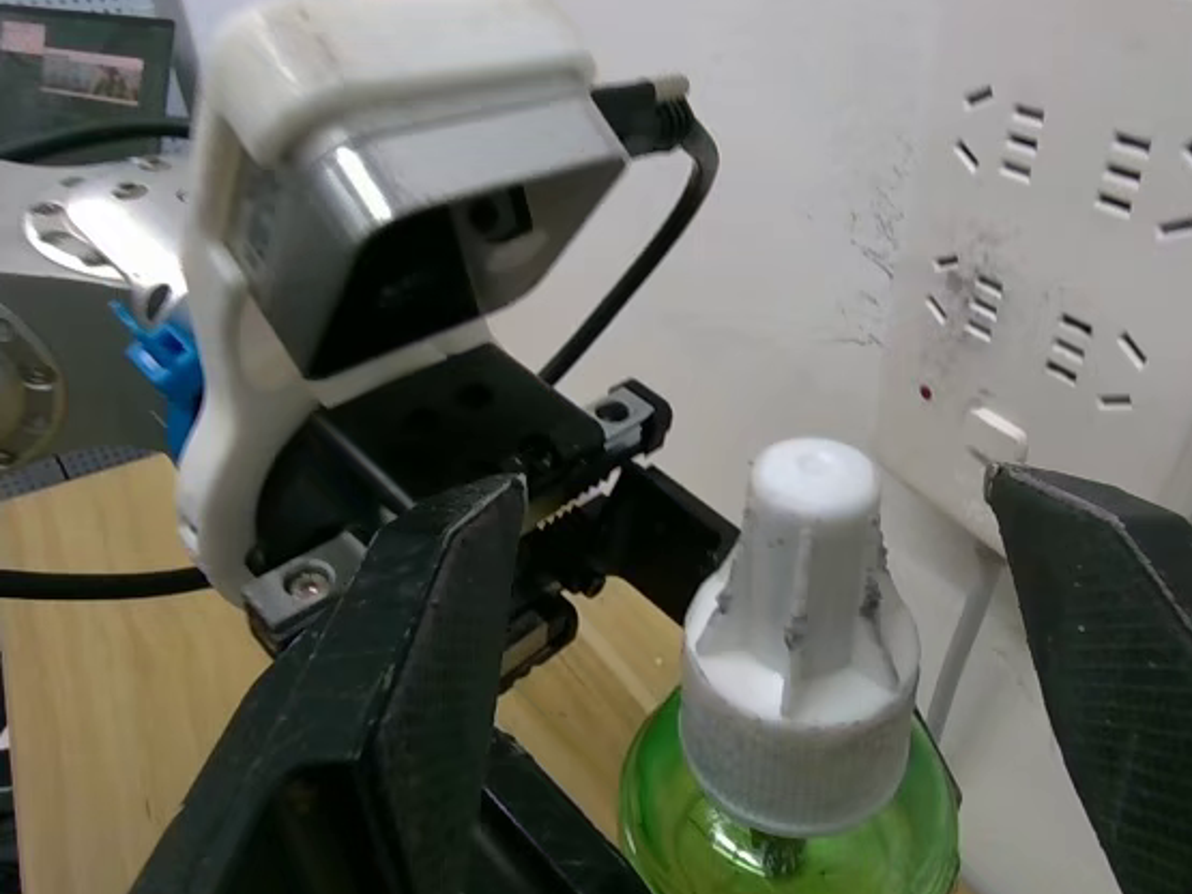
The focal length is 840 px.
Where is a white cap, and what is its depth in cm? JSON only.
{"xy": [800, 635], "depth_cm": 8.9}
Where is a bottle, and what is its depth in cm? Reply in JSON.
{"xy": [789, 796], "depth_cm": 9.5}
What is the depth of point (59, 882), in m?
0.317
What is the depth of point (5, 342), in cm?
17.0
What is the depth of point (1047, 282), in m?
0.201
